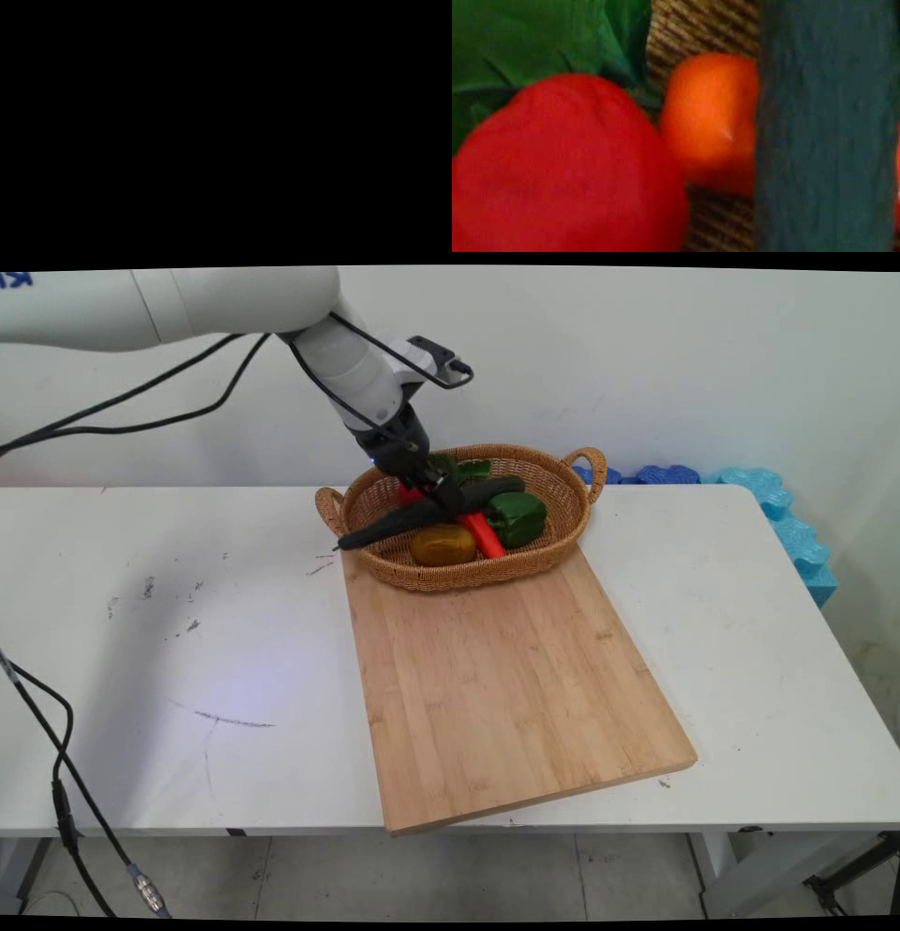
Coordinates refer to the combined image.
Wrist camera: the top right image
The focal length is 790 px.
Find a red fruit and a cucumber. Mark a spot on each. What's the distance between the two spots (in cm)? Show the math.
Red fruit: at (546, 210), depth ≈ 20.4 cm
Cucumber: at (826, 192), depth ≈ 19.9 cm
Gap in the image plane ≈ 7.1 cm
Depth gap = 20.4 - 19.9 = 0.5 cm
Total distance = √(gap in the image plane² + depth gap²) = √(7.1² + 0.5²) = 7.1 cm
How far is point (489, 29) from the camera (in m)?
0.212
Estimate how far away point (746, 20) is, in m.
0.282
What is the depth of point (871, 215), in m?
0.199
